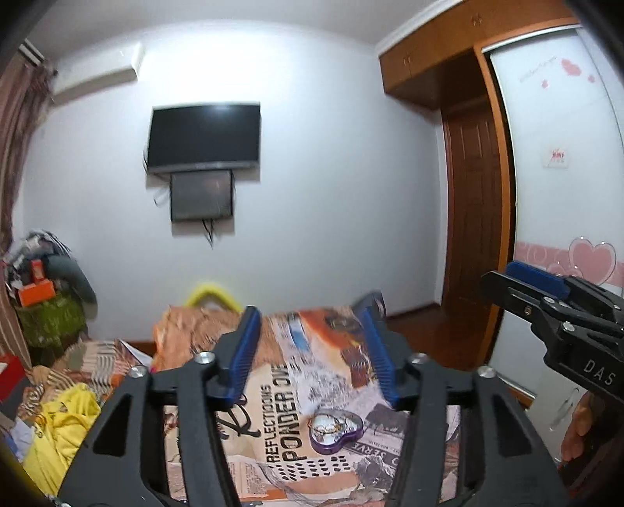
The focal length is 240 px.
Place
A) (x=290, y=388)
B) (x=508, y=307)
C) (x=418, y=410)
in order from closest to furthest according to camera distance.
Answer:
(x=418, y=410)
(x=508, y=307)
(x=290, y=388)

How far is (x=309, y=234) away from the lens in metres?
1.655

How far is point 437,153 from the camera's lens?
2003 millimetres

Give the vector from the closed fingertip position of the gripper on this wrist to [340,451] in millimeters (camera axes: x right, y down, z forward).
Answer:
(50, 318, 182)

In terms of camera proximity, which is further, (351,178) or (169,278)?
(351,178)

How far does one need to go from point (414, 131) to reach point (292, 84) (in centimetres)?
117.7

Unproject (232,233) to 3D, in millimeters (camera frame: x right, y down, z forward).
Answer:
(-512, -118, 1470)

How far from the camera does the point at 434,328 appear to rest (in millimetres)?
1867

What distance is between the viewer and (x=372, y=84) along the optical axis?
1.654m

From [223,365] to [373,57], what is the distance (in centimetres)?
246.5

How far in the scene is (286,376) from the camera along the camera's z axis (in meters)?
0.522

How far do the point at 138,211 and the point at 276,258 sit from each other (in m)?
0.994

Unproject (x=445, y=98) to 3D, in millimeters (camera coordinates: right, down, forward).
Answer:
(1186, -1364, 1567)

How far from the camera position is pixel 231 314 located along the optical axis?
3.045 feet

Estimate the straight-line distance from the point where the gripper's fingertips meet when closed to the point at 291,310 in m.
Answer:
1.613

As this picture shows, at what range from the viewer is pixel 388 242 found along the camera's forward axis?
191.0 cm

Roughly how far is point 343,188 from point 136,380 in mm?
1729

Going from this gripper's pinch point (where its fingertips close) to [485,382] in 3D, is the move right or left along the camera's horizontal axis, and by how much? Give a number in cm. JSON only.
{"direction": "right", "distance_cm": 7.2}

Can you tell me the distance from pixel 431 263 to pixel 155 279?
7.709 ft

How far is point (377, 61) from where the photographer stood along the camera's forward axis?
5.369 feet

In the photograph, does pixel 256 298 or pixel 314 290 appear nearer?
pixel 256 298

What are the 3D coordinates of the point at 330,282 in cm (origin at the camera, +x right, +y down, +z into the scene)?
(13.1, 22.9, 176.6)

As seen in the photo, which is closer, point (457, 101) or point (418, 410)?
point (418, 410)

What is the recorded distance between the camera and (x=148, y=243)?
127.6cm

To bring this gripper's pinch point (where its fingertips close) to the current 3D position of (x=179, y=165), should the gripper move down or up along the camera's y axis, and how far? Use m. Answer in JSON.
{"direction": "up", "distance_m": 0.553}

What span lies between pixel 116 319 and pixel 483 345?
7.843 ft

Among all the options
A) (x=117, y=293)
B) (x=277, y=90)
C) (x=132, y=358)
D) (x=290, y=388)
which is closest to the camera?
(x=290, y=388)
